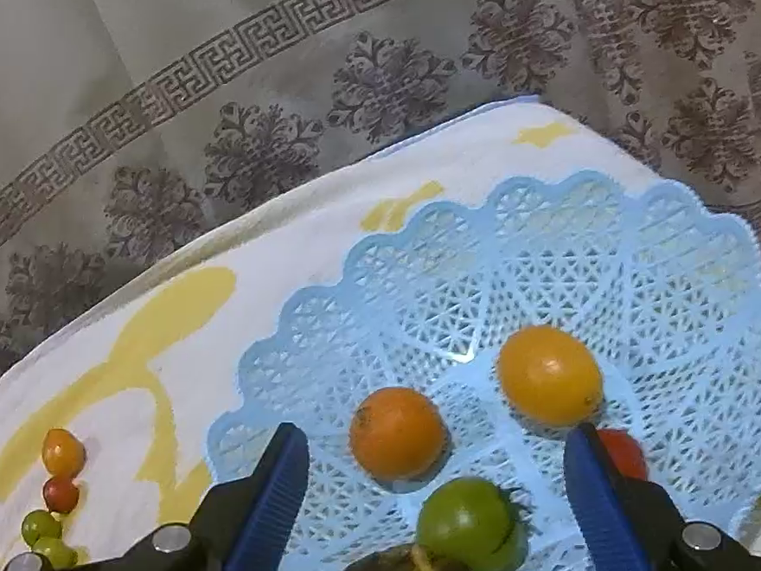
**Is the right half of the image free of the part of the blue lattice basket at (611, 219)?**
No

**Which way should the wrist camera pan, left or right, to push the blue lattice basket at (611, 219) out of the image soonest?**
Left

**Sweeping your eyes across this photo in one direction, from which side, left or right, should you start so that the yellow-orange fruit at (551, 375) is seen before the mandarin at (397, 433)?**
Right

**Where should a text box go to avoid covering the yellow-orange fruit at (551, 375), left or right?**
Left

